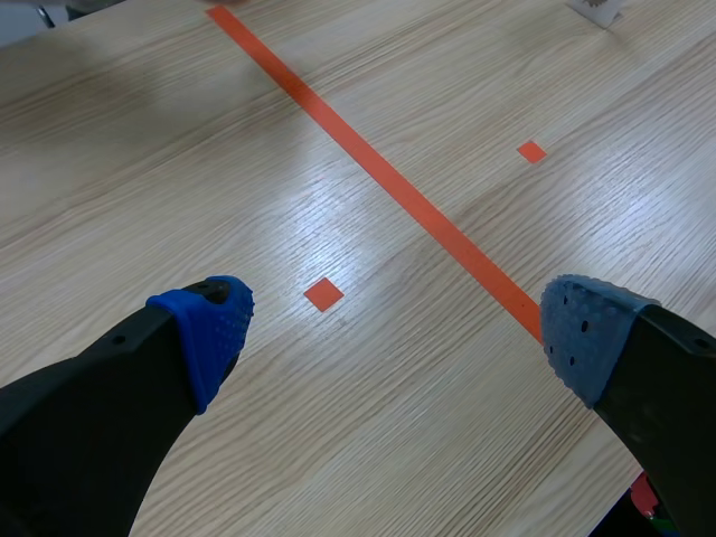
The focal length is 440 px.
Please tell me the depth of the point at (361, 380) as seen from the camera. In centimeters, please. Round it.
Maybe 28 centimeters.
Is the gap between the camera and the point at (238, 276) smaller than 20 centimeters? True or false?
false
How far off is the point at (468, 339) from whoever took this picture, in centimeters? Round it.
Depth: 29 centimeters.
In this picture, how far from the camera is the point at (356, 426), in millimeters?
The camera is 264 millimeters from the point at (356, 426).
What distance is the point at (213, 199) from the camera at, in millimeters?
Maybe 332 millimeters.
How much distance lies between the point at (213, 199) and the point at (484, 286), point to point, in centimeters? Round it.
Close to 21 centimeters.
